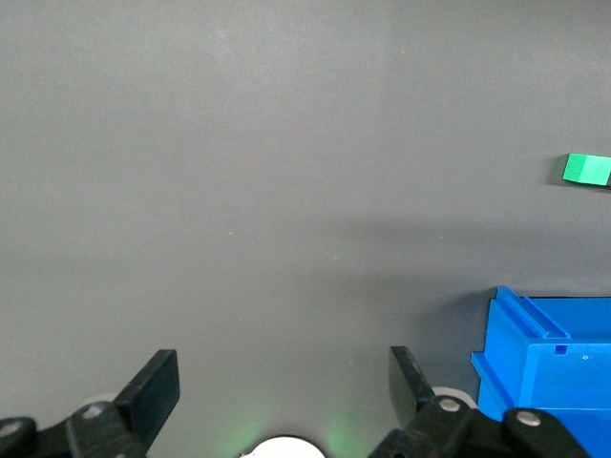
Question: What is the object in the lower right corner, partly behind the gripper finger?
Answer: A blue plastic bin

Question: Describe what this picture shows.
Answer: A robot gripper's two black fingers are above a plain grey surface, with a blue plastic bin and a green block on the right.

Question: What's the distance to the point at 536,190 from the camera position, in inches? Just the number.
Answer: 20.1

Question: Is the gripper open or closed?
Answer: The gripper is open.

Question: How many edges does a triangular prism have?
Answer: Nine

